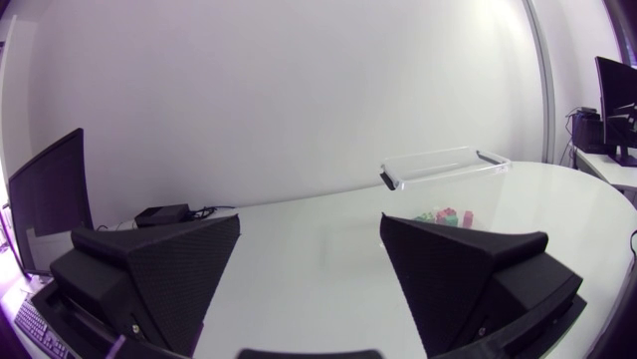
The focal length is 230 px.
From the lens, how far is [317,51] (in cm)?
72.6

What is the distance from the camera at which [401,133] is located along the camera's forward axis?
2.646 feet

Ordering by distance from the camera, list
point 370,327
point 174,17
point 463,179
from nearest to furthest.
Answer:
point 370,327
point 463,179
point 174,17

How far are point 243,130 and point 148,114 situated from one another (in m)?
0.441

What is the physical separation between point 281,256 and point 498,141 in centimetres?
109.8

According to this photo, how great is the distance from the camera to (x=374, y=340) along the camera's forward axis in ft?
0.804

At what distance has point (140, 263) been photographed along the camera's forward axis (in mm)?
41

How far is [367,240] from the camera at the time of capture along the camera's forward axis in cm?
51.2

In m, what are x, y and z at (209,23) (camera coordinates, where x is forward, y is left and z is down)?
(0.680, 0.379, -0.529)

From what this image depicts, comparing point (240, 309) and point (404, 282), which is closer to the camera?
point (404, 282)

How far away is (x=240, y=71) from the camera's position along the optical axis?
0.733m

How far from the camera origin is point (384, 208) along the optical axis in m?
0.650

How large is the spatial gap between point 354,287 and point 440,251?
37.3cm

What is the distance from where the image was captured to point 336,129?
2.612 feet

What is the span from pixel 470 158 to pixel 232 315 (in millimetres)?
664

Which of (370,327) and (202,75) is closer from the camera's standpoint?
(370,327)

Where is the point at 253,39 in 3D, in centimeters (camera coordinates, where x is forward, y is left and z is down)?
(70.7, 20.0, -44.1)

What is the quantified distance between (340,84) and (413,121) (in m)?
0.315

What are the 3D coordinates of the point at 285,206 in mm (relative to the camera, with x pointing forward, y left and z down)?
(801, 87, 159)

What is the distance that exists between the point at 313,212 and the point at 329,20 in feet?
2.220

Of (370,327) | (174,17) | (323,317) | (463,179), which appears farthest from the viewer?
(174,17)

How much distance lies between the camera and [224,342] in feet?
0.868

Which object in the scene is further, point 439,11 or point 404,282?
point 439,11
